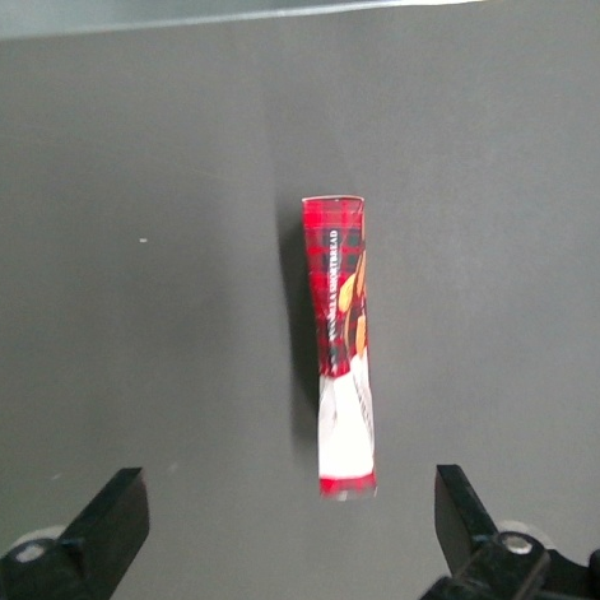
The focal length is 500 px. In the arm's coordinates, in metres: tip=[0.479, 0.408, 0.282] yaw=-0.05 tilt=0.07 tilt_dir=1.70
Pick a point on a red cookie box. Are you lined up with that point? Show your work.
Red cookie box: pixel (344, 345)
Where the gripper would land: (312, 338)
Error right in the image: about 0.025 m
Error up in the image: about 0.011 m
Image right, in the arm's axes = (cos(yaw), sin(yaw)) = (cos(-0.05), sin(-0.05)) = (0.999, -0.050)
Image up, in the arm's axes = (-sin(yaw), cos(yaw)) = (0.050, 0.999)
Move = error right * image right + error up * image up = 0.025 * (0.999, -0.050) + 0.011 * (0.050, 0.999) = (0.026, 0.010) m
Target = tip + move = (0.479, 0.408) + (0.026, 0.010) = (0.505, 0.418) m
Length of the move = sqrt(0.026^2 + 0.010^2) = 0.028 m
Lined up (within 0.02 m)? 0.028 >= 0.02, so no
